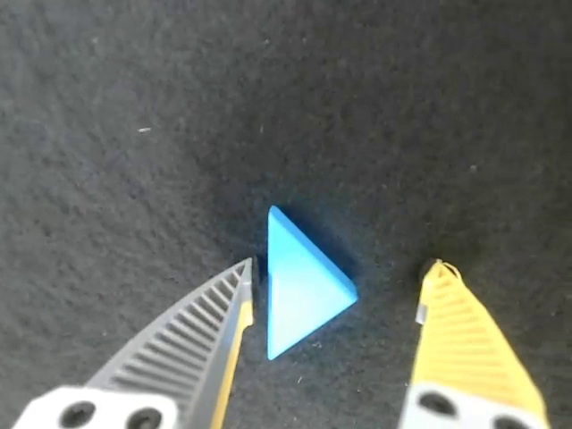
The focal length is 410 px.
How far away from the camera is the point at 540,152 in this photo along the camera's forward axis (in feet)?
0.325

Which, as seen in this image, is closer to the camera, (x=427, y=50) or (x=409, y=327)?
(x=427, y=50)

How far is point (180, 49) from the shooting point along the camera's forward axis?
9.4cm

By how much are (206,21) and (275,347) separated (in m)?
0.087

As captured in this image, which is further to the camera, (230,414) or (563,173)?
(230,414)

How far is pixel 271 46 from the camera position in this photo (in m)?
0.093

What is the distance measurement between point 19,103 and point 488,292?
0.134 m

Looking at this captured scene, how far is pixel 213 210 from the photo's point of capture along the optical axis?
0.360 ft

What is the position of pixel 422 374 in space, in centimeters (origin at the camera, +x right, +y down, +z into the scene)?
(2.9, 3.3, 8.2)

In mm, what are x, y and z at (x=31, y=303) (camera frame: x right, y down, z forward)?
(-75, 29, 125)

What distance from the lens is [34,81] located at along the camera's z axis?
0.099 meters

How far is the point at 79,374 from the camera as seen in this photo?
0.135 metres

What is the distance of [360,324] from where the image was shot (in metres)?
0.122

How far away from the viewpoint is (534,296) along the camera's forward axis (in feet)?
0.376

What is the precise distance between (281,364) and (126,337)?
4.9cm

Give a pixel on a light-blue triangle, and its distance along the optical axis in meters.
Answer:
(299, 286), 0.110 meters
